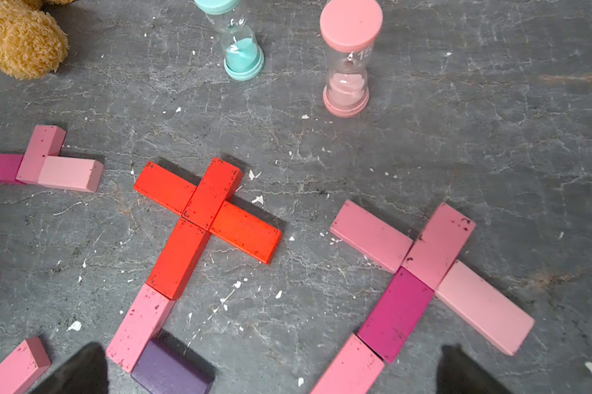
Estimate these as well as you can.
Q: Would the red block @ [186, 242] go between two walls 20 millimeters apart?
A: nope
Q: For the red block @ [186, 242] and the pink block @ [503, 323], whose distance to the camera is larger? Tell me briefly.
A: The red block, by depth.
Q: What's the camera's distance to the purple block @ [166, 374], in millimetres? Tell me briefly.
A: Close to 261 millimeters.
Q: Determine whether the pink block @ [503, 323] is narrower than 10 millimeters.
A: nope
